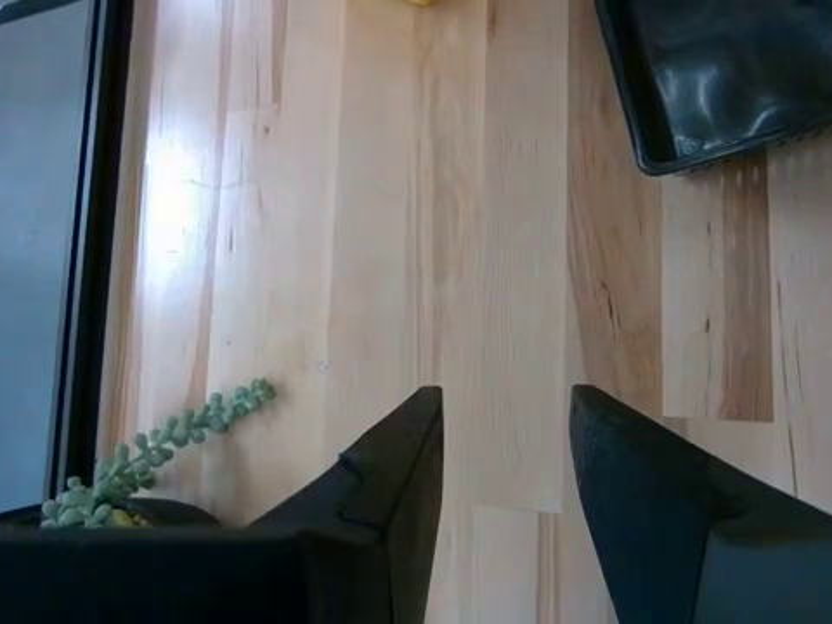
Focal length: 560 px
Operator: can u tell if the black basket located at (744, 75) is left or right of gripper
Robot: Right.
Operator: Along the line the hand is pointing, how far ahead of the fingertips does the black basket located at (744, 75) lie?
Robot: About 17.8 cm.
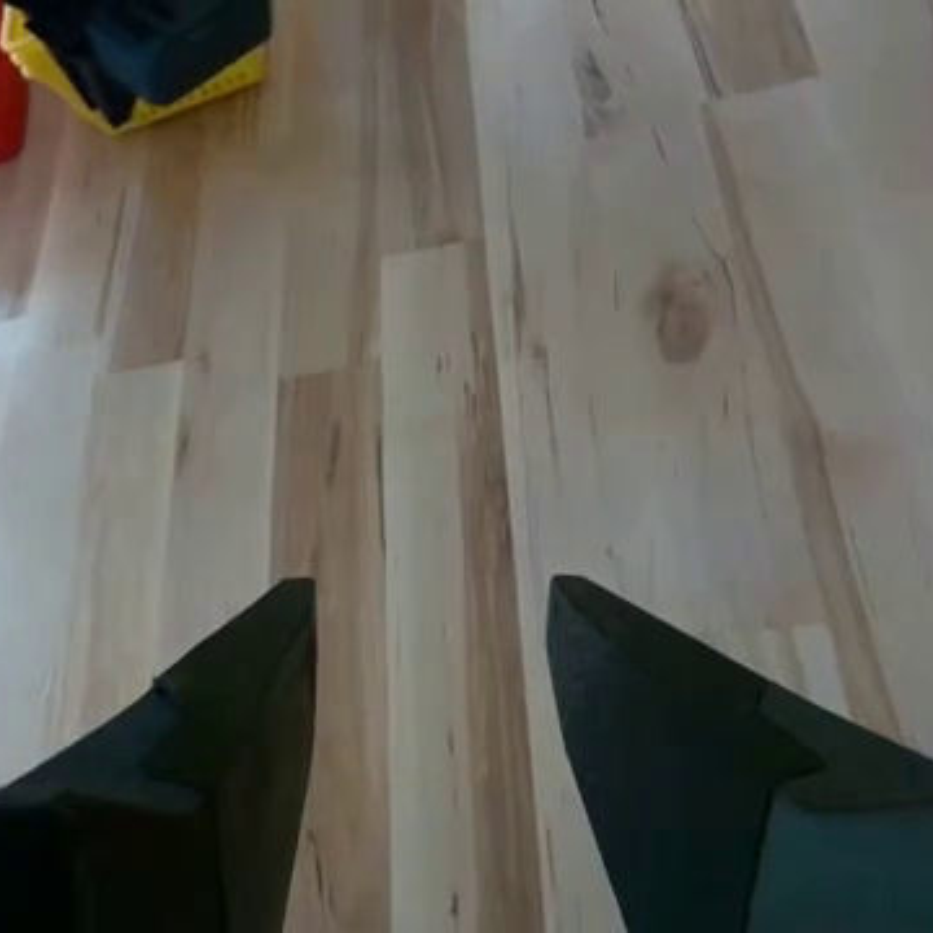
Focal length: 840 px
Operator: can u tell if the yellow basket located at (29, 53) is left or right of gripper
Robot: Left.
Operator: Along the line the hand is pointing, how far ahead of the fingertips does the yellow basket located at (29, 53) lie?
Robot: About 33.2 cm.
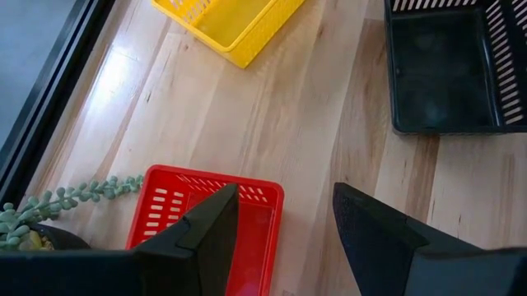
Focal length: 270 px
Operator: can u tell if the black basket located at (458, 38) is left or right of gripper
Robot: Right.
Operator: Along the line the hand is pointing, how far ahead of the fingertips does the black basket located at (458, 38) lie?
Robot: About 18.2 cm.
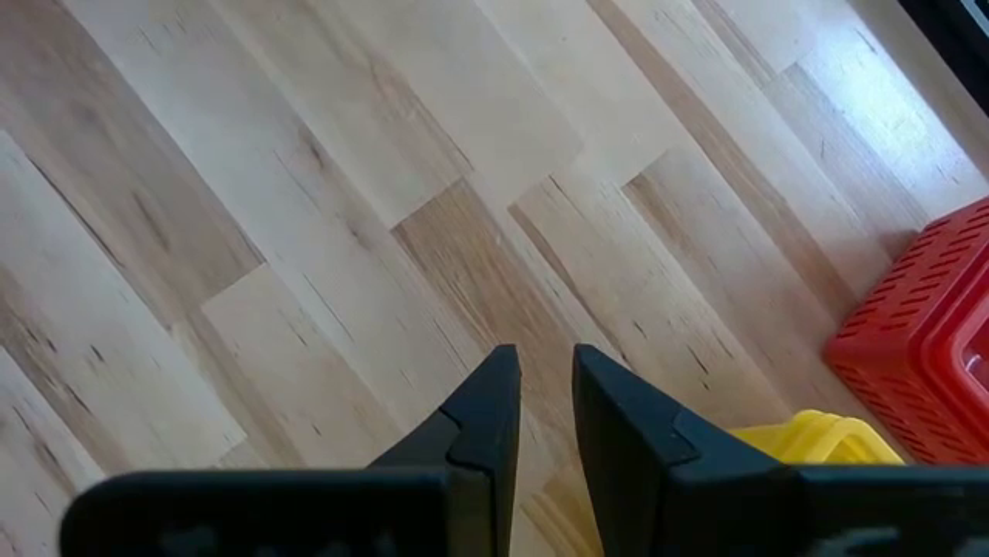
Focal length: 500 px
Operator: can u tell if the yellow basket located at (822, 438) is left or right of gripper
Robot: Right.
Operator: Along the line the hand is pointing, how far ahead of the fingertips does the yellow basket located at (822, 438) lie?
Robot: About 2.1 cm.
